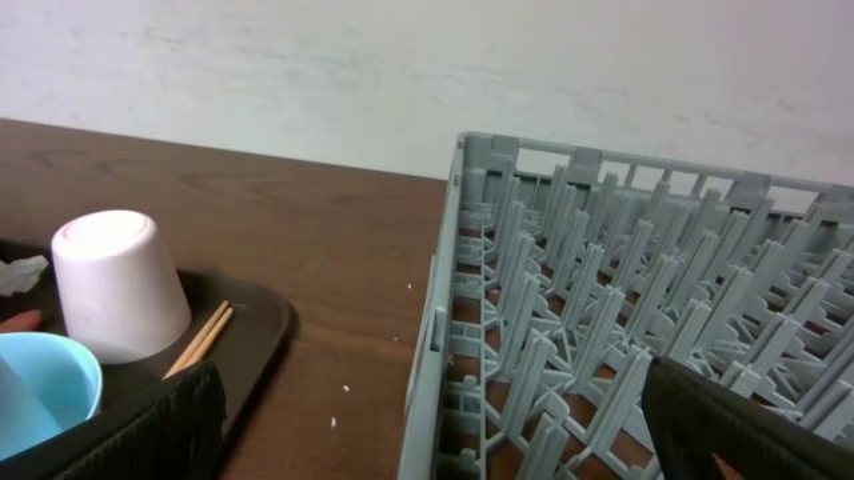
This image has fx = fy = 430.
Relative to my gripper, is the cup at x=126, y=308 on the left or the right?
Looks like left.
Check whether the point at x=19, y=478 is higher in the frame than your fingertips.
No.
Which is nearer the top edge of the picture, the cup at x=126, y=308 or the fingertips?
The cup at x=126, y=308 is closer to the top edge than the fingertips.
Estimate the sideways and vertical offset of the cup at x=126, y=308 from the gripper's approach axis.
Shift 189 mm left and 82 mm down.
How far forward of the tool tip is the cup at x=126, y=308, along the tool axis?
Looks like 155 mm.
